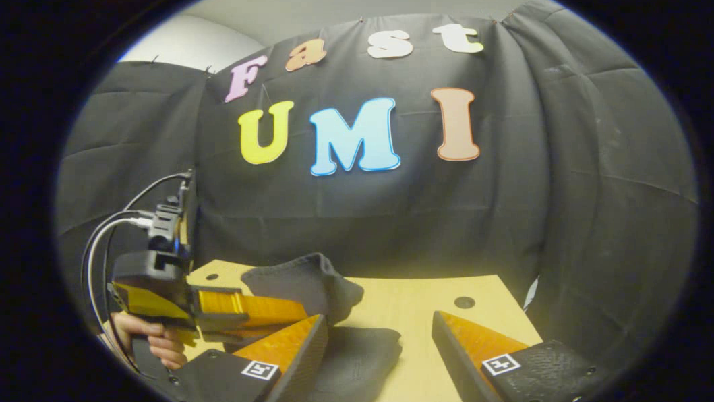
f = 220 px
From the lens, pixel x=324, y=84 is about 764 millimetres away.
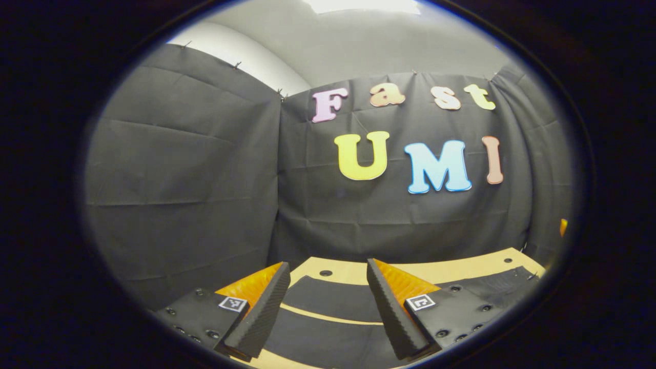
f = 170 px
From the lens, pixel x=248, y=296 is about 71 millimetres away.
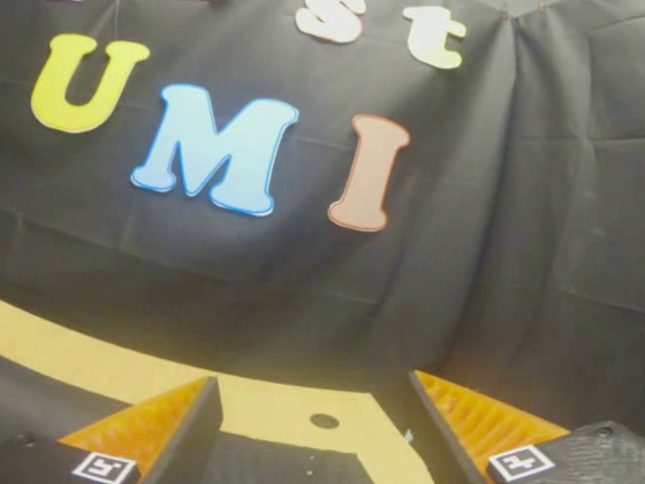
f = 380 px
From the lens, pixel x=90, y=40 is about 687 millimetres away.
